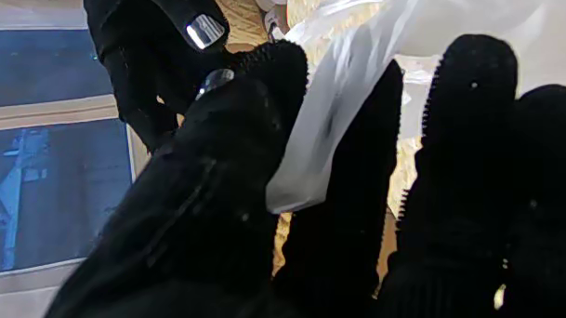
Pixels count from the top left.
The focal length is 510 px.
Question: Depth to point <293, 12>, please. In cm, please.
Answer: 92.4 centimeters

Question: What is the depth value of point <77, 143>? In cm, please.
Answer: 67.7 centimeters

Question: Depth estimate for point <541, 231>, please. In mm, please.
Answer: 99 millimeters

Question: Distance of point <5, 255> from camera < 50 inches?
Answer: yep

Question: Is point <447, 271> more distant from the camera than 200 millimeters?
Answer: nope

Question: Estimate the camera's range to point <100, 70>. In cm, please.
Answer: 82.4 centimeters

